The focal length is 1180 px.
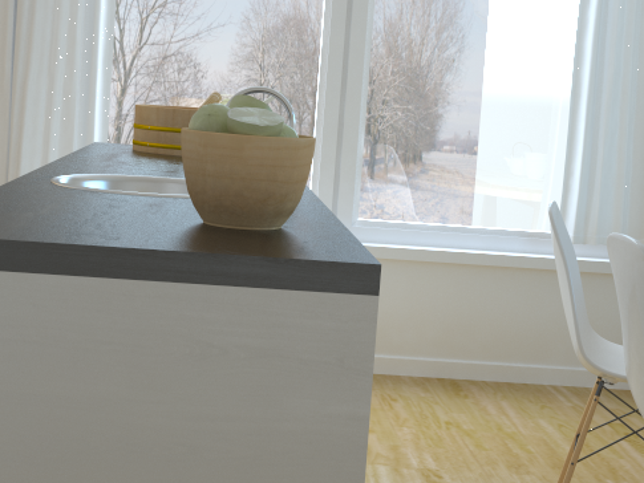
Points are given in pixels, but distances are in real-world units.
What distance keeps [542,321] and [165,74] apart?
6.25ft

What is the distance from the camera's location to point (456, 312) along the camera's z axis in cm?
504

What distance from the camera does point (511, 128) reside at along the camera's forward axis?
16.6ft

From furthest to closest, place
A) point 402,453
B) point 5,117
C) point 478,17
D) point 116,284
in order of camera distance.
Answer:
point 478,17 → point 5,117 → point 402,453 → point 116,284

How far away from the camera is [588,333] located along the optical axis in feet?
11.7

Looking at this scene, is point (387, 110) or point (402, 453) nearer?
point (402, 453)

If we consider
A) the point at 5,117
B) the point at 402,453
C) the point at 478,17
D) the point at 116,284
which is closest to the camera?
the point at 116,284

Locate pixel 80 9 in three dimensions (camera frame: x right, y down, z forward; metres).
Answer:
(-0.97, -0.93, 4.64)

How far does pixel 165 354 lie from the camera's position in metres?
1.48

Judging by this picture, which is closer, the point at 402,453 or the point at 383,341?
the point at 402,453

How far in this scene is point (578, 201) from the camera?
4.92 meters

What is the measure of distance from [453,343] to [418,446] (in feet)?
3.49

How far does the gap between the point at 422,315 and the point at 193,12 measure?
1601 mm

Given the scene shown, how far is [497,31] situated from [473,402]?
5.10ft

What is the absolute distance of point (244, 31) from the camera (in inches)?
193

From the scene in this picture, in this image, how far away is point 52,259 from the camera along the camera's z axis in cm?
145

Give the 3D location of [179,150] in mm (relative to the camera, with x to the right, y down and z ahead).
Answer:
(-414, -265, 3401)

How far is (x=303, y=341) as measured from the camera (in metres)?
1.49

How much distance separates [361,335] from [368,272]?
0.08 m

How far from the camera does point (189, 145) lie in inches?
67.7

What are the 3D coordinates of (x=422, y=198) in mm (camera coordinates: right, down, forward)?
(429, -187, 5060)

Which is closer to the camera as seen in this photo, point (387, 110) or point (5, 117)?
point (5, 117)

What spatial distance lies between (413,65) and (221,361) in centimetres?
365
